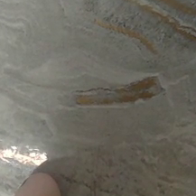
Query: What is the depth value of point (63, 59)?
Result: 9.9 cm
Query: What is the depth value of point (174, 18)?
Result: 9.1 cm
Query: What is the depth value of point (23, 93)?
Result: 10.4 cm
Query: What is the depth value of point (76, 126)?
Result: 10.3 cm
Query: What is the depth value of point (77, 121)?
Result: 10.3 cm
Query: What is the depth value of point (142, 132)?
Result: 10.0 cm
